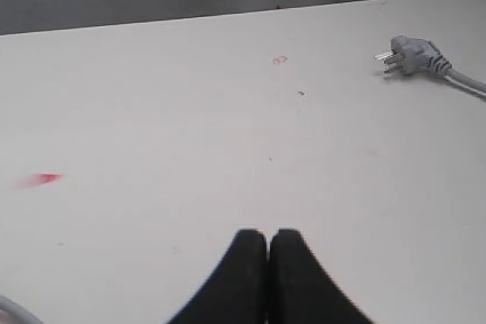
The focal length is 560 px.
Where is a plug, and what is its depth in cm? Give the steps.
Location: (409, 56)
Edge pixels: (376, 56), (441, 56)
Apparent size = 441 − 376 = 65 px
Actual size ≈ 5.8 cm
Distance from the camera = focal length × actual size / apparent size = 560 × 5.8 / 65 = 50.0 cm
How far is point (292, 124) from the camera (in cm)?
46.9
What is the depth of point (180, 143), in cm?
45.8
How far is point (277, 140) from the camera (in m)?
0.451
